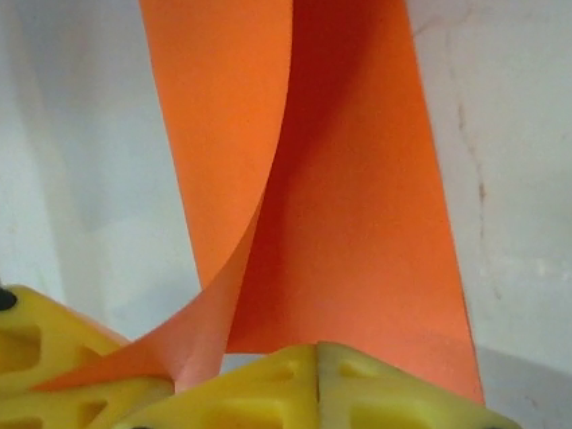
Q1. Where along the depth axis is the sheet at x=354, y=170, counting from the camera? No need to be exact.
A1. 13 cm, roughly.

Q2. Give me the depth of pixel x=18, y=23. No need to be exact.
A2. Approximately 29 cm.

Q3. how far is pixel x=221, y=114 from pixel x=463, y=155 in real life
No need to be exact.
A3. My estimate is 9 cm.

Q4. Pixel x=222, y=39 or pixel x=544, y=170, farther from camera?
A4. I'd go with pixel x=222, y=39.

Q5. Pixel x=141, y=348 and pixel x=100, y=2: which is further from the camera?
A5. Pixel x=100, y=2 is further away.

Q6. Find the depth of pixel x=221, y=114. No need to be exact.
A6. Maybe 17 cm.

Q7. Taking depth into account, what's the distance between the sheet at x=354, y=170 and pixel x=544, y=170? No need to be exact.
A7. It comes to 5 cm.

